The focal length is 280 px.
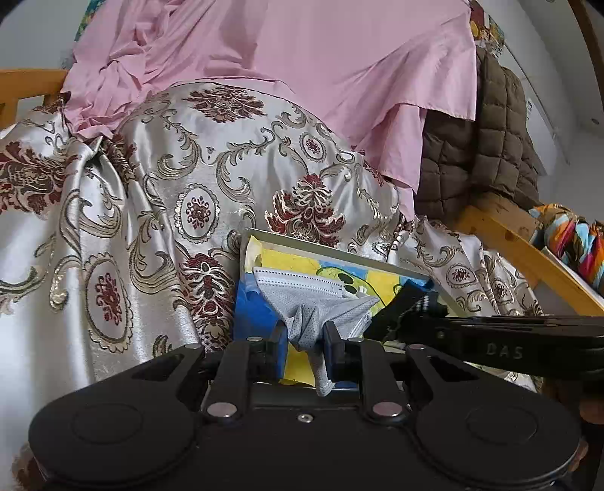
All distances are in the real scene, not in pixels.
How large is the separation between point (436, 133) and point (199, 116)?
65.9cm

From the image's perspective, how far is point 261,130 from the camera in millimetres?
457

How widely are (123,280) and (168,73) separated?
0.70 m

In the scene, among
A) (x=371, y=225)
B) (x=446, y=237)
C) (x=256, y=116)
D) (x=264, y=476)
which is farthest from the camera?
(x=446, y=237)

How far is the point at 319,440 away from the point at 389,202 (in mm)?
615

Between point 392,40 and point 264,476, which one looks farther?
point 392,40

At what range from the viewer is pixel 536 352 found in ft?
0.29

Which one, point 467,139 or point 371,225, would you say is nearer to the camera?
point 371,225

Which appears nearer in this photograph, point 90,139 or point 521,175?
point 90,139

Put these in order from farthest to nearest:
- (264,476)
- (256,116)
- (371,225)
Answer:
(371,225) → (256,116) → (264,476)

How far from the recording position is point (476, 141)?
0.67 m

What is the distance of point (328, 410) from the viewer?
6.1cm

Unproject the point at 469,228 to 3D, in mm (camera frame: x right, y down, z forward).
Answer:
(469, -92, 714)

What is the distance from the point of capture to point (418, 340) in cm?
17.2

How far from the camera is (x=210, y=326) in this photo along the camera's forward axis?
0.760 feet

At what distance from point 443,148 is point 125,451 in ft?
2.98

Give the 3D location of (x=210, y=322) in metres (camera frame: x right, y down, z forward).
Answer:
(-0.084, 0.055, 0.237)

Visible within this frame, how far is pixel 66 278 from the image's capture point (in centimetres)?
10.8

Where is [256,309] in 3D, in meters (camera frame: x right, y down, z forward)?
(-0.045, 0.045, 0.254)

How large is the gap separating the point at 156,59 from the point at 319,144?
20.96 inches

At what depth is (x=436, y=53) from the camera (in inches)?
25.26

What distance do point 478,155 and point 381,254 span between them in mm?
458

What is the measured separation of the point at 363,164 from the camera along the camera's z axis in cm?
60.6
